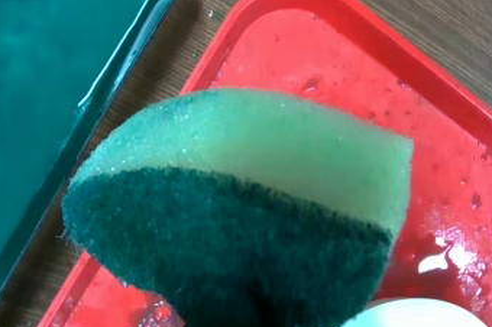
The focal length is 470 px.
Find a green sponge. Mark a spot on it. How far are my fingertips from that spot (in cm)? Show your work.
Where the fingertips would meet: pixel (246, 310), depth ≈ 9.5 cm
Green sponge: pixel (236, 201), depth ≈ 7.0 cm
Forward = object depth - fingertip depth = 7.0 - 9.5 = -2.5 cm
Right of the fingertips ≈ -0.1 cm
Down from the fingertips ≈ -2.5 cm
Total distance = sqrt(forward^2 + right^2 + down^2) = sqrt((-2.5)^2 + (-0.1)^2 + (-2.5)^2) = 3.5 cm
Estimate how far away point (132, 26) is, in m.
0.230
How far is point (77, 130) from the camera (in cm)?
22.9
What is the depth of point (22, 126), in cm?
22.3
